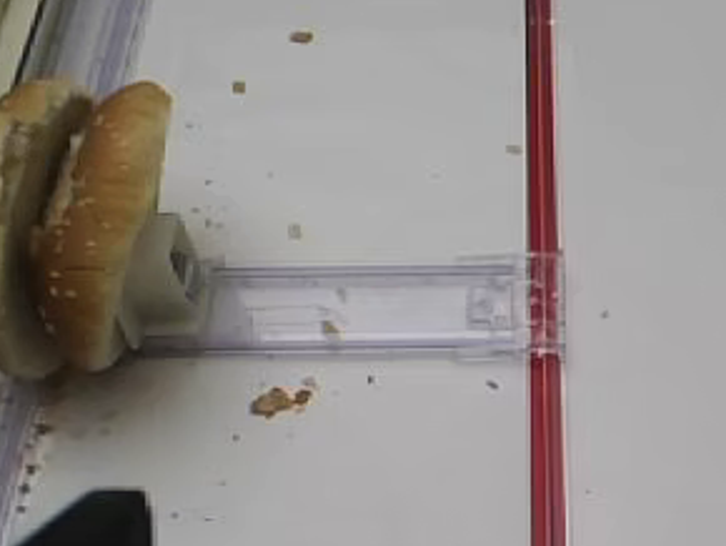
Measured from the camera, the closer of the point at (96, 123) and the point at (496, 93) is the point at (96, 123).
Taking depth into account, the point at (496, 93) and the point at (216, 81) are 4.1 in apart.
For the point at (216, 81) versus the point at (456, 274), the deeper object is the point at (216, 81).
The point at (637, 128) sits 17.0 in from the camera.
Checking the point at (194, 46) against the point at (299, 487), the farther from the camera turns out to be the point at (194, 46).
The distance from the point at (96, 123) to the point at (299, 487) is 4.7 in.
